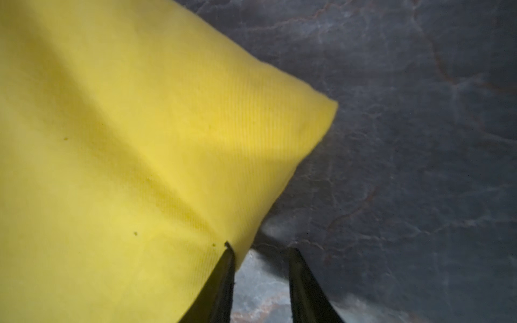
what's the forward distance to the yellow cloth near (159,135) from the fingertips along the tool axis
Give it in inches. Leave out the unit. 0.7
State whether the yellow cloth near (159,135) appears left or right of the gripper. left
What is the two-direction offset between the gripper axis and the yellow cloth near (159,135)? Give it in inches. 1.9 to the left, 2.3 up
